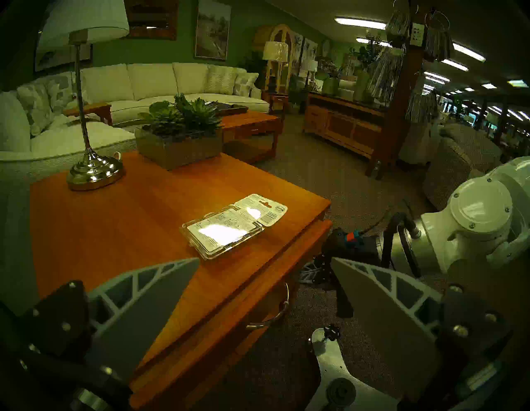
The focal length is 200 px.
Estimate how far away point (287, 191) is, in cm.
50.9
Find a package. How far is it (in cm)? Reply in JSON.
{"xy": [218, 231], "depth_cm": 31.5}
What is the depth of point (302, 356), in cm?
71.4
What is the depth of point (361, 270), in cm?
8.3
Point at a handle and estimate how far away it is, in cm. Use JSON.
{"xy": [253, 326], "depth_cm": 28.5}
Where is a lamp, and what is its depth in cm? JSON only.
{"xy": [276, 50], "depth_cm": 261.3}
